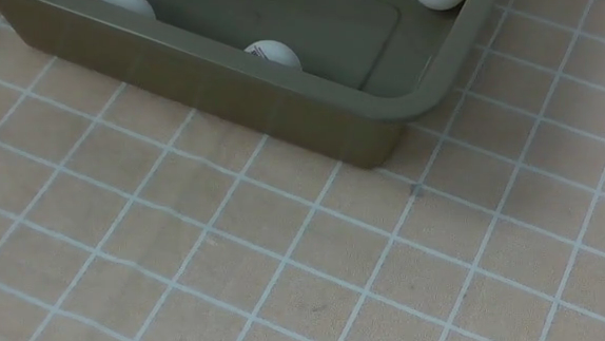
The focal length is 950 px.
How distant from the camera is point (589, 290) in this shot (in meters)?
0.513

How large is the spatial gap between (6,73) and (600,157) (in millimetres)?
366

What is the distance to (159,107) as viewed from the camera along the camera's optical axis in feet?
1.938

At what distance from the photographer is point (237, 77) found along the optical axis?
1.611 ft

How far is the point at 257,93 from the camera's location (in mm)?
524

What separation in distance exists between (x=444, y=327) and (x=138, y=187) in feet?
0.634

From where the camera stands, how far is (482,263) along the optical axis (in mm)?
523

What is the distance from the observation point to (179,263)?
1.723ft

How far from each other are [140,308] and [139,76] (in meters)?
0.147

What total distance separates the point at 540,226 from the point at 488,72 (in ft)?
0.384

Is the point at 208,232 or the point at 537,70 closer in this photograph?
the point at 208,232

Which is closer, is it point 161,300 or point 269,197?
point 161,300

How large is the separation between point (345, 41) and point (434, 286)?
18.2 centimetres

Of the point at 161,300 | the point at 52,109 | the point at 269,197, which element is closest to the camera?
the point at 161,300

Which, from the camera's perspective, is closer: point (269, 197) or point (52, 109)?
point (269, 197)

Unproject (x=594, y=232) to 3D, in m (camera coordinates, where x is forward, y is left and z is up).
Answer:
(0.535, -0.166, -0.035)

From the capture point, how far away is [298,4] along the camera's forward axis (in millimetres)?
636

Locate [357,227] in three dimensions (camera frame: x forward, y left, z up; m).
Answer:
(0.538, -0.031, -0.032)

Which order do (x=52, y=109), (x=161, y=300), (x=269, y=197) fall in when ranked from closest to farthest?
1. (x=161, y=300)
2. (x=269, y=197)
3. (x=52, y=109)

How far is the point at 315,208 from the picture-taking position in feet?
1.793

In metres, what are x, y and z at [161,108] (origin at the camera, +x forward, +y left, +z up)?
(0.591, 0.085, 0.037)

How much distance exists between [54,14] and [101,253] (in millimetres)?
135

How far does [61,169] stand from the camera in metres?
0.565
